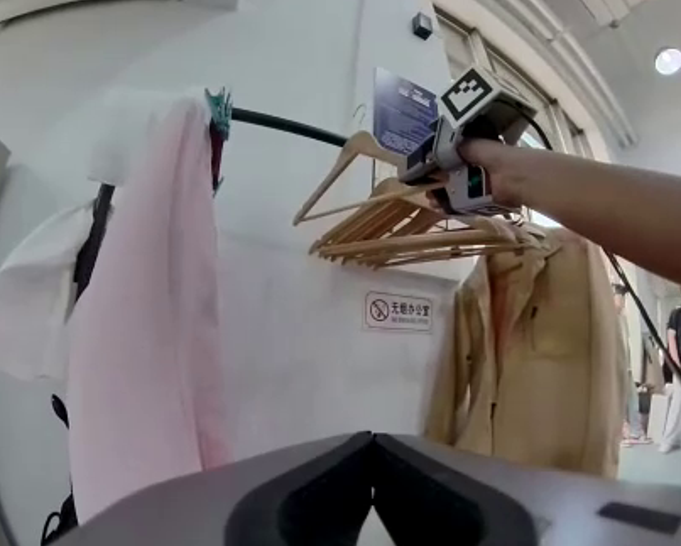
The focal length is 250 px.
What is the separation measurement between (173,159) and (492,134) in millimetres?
312

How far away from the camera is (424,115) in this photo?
0.94m

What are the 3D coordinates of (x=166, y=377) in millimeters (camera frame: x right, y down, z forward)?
(-131, 73, 163)

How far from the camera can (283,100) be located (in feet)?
2.51

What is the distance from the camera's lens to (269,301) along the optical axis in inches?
25.01

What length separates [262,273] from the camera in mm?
644

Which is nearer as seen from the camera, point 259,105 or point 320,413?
point 320,413

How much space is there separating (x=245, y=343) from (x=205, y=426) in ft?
1.16

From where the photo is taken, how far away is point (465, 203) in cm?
25.9

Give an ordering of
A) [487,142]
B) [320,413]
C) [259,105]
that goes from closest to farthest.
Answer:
[487,142]
[320,413]
[259,105]

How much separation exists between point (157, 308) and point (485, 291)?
2.327ft

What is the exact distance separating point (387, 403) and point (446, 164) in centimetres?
66.2

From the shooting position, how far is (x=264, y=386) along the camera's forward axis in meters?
0.59

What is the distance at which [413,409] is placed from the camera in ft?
2.32

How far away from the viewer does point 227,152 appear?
671mm

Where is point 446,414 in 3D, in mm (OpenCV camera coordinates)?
(328, 440, 673)

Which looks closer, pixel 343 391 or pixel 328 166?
pixel 343 391

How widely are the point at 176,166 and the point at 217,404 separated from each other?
0.26 metres

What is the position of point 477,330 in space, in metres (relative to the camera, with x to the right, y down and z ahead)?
(0.410, 0.167, 0.684)

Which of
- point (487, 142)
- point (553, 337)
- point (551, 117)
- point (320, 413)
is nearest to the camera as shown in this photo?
point (487, 142)

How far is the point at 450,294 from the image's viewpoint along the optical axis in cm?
84.4

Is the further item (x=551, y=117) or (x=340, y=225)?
(x=551, y=117)

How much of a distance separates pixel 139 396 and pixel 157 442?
0.120ft
